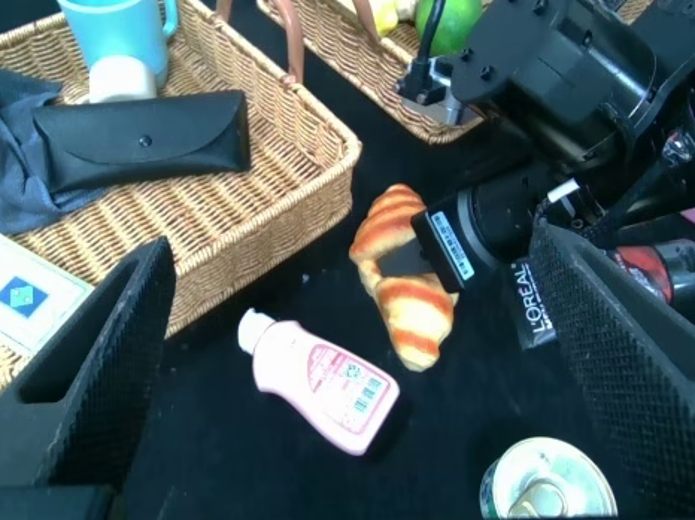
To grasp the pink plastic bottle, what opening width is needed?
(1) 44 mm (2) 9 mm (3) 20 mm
1
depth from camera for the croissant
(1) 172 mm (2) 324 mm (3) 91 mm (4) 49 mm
2
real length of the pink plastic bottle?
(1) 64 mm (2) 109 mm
2
